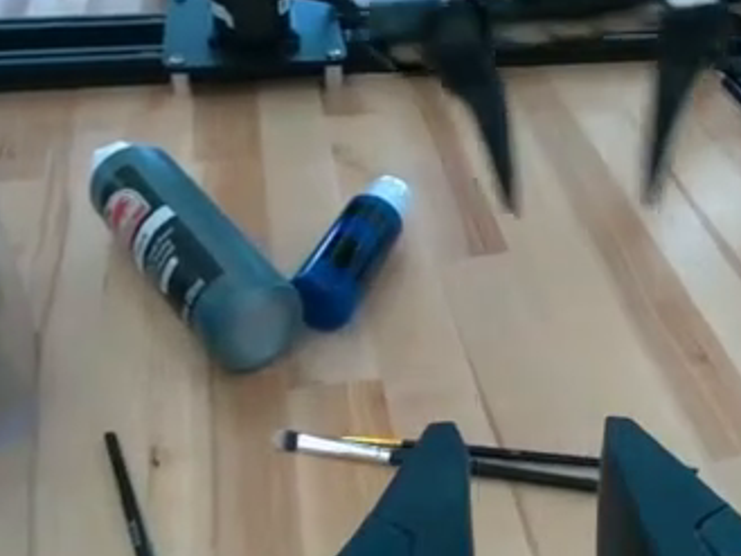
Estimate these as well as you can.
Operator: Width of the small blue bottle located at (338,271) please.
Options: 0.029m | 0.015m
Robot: 0.029m
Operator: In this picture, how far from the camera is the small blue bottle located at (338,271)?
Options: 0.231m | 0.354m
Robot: 0.354m
